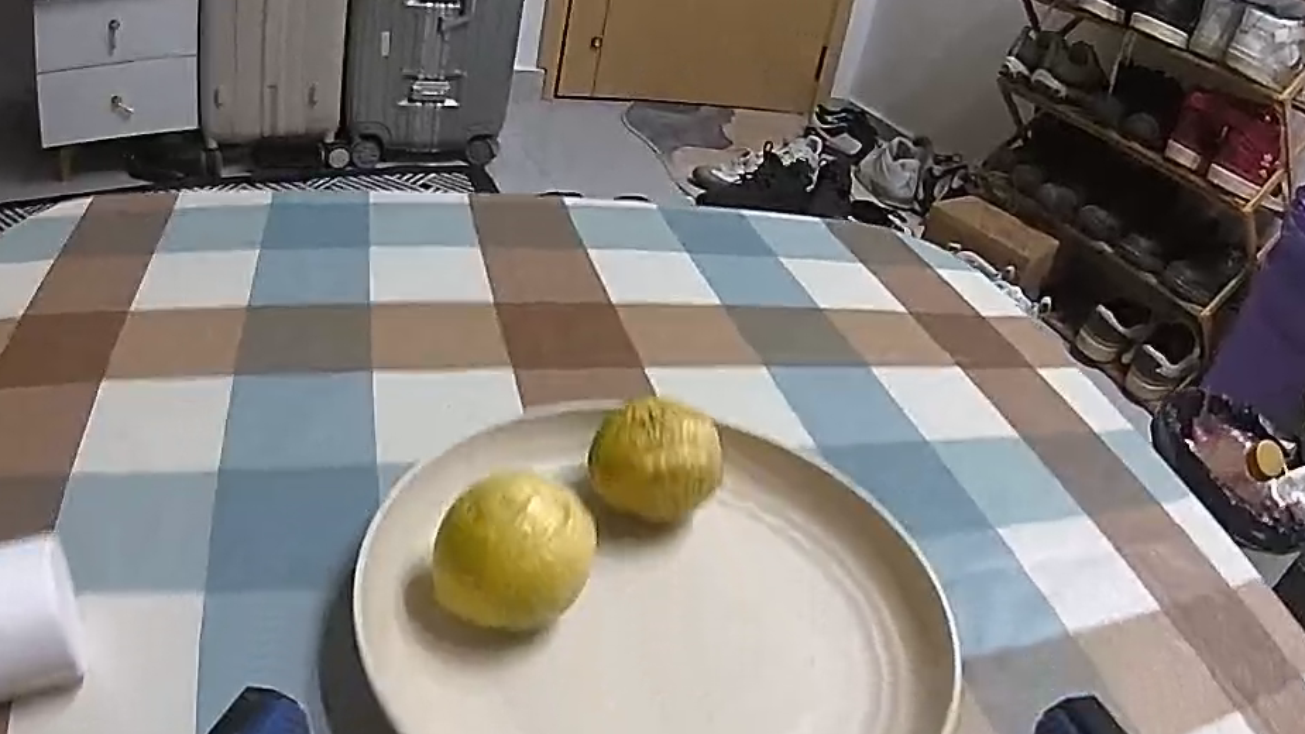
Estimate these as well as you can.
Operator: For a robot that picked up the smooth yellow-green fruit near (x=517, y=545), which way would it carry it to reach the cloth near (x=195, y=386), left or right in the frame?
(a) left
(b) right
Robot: a
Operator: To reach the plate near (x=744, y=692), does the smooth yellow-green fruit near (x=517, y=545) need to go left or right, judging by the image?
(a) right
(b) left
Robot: a
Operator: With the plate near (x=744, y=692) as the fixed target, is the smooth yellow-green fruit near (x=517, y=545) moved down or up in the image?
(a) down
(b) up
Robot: a
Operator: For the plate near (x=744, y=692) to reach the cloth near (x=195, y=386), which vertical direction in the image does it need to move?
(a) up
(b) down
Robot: a
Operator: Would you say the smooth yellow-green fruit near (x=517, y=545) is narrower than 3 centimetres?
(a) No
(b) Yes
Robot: a
